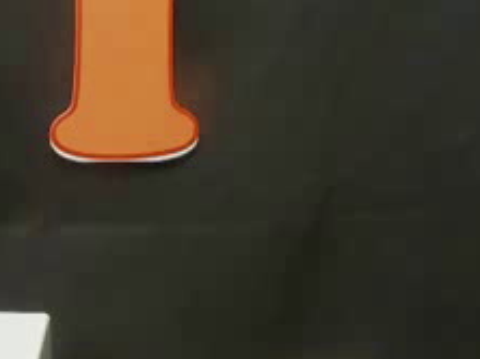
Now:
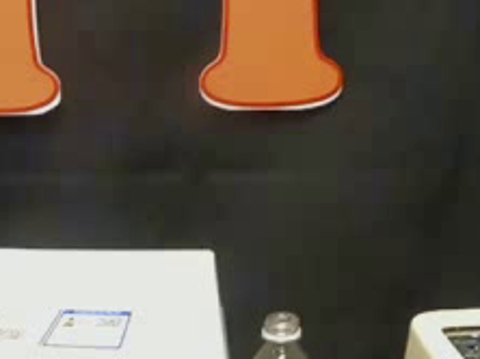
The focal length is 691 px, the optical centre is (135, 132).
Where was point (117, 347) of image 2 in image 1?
out of view
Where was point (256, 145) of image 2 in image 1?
[109, 197]
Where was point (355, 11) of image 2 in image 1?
[215, 58]
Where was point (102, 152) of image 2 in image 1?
out of view
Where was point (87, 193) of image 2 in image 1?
out of view
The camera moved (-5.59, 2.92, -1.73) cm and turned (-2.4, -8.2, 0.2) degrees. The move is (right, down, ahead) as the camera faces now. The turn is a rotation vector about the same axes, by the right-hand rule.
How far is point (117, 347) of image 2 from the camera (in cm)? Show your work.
In image 1: out of view, so can't triangulate
Depth ≈ 34.3 cm
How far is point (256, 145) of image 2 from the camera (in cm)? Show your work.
In image 1: (109, 197)
Lens distortion: too large to triangulate
Depth ≈ 72.3 cm
